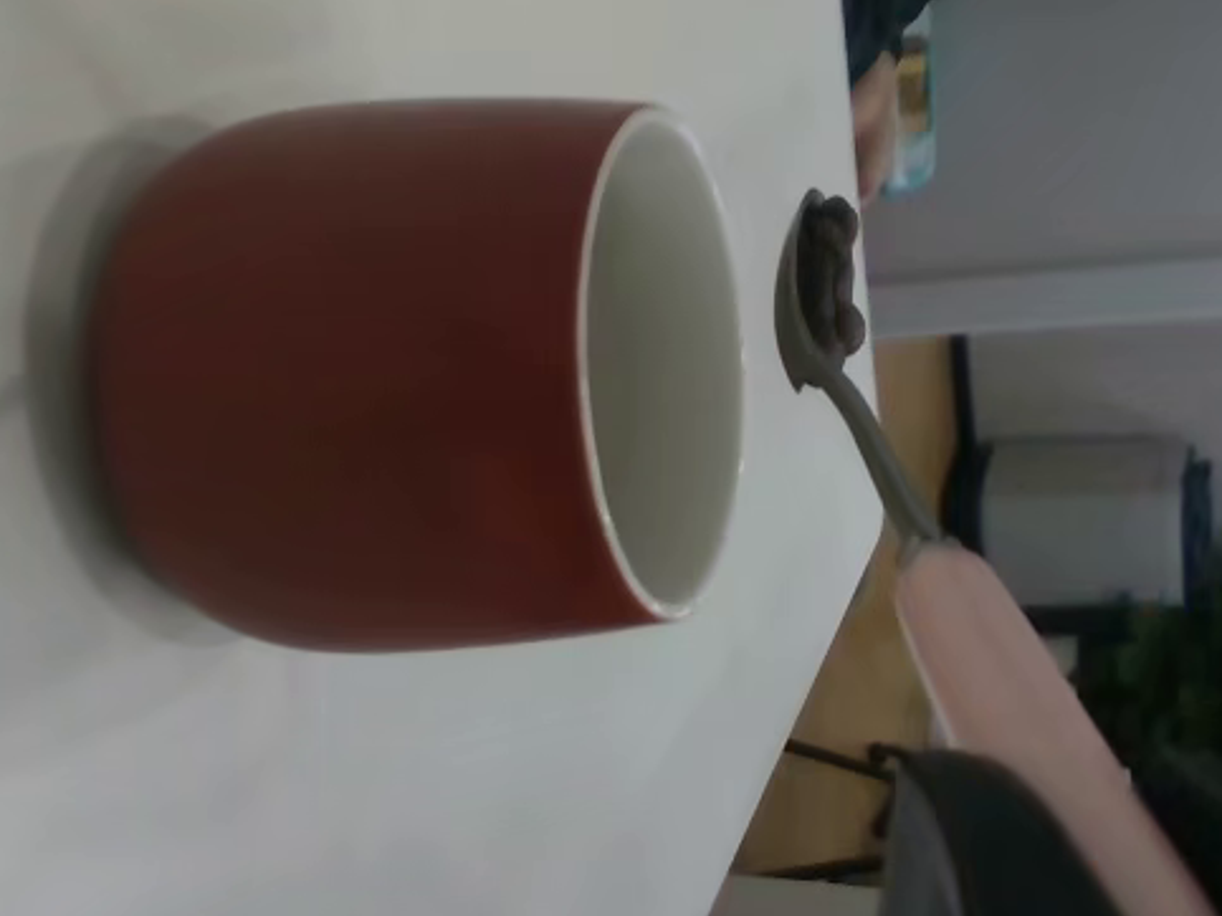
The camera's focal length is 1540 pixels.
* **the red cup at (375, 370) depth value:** 22.0cm
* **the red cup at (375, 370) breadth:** 11.3cm
